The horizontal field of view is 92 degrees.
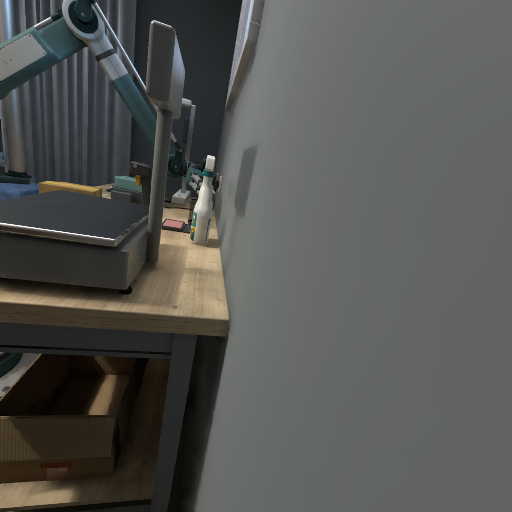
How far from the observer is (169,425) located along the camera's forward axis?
21.70 inches

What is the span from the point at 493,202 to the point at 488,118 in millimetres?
26

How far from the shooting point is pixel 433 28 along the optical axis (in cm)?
9.7

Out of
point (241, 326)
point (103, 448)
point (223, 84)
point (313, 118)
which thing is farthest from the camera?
point (223, 84)

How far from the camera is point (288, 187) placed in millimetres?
238

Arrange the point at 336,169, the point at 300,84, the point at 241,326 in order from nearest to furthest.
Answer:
1. the point at 336,169
2. the point at 300,84
3. the point at 241,326

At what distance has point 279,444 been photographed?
0.578 ft

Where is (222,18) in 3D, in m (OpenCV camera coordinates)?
(-0.289, -2.046, 2.116)

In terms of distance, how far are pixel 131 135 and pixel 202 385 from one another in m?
2.388

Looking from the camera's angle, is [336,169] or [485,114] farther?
[336,169]

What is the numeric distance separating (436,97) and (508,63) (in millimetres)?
22

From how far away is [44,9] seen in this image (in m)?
1.791

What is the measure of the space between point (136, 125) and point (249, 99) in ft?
6.977

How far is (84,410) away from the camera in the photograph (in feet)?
2.819

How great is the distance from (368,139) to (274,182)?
16.7cm

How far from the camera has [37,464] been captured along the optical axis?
645 millimetres

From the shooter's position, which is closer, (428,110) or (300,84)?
(428,110)

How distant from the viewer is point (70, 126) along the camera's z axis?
207.5cm

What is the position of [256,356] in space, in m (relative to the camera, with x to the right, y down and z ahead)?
(0.001, 0.106, 0.259)

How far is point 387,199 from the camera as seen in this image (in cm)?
10.8

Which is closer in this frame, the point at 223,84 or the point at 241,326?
the point at 241,326

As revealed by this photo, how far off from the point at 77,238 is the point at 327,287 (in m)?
0.382

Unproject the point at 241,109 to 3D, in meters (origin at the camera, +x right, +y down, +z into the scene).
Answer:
(-0.047, -0.473, 0.792)
